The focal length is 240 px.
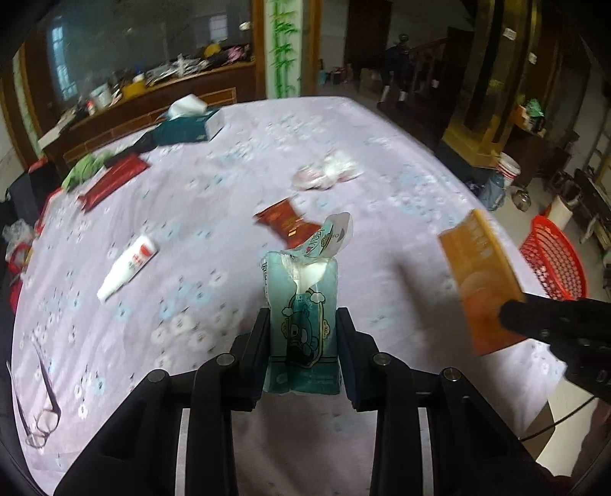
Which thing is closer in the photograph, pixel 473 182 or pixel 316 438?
pixel 316 438

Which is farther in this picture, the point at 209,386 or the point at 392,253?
the point at 392,253

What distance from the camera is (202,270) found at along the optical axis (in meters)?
0.245

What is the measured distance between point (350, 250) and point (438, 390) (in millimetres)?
209

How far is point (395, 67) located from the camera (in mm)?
2156

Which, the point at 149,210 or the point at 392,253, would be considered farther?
the point at 149,210

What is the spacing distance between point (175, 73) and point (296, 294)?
113.8cm

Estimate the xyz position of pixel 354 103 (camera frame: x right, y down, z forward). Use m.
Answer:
(0.153, -0.460, 0.603)

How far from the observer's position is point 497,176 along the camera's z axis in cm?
128.0

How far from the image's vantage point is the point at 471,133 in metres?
1.435

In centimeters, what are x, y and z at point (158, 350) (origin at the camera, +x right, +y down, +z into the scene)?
(-14.5, 9.6, 18.5)

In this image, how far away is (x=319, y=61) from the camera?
842 mm

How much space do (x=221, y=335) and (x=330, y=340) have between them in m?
0.138

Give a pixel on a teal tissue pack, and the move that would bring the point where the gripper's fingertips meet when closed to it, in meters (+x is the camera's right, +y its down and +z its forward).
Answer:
(301, 305), offset (-0.001, -0.010, -0.020)

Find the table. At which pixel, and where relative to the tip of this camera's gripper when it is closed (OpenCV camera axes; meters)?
(382, 152), offset (0.153, -0.234, 0.282)

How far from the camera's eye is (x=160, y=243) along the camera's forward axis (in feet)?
0.873

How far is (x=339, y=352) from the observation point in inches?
3.91

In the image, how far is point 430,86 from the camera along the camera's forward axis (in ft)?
7.583

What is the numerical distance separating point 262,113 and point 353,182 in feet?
1.196
